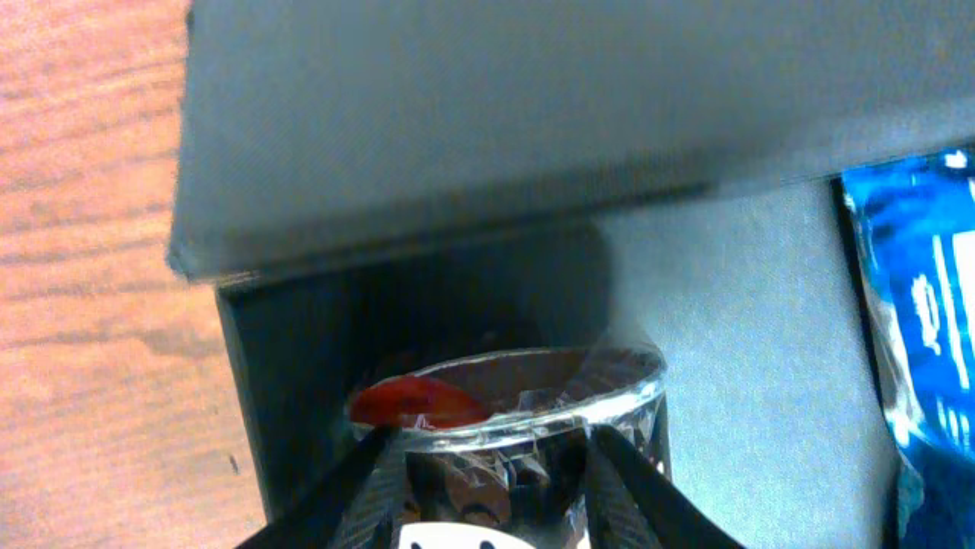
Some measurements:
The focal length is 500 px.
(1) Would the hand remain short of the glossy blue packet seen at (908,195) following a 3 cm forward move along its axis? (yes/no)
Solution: Yes
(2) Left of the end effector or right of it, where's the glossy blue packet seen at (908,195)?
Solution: right
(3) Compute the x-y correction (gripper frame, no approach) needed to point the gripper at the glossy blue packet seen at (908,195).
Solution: Right by 10.5 cm / up by 3.6 cm
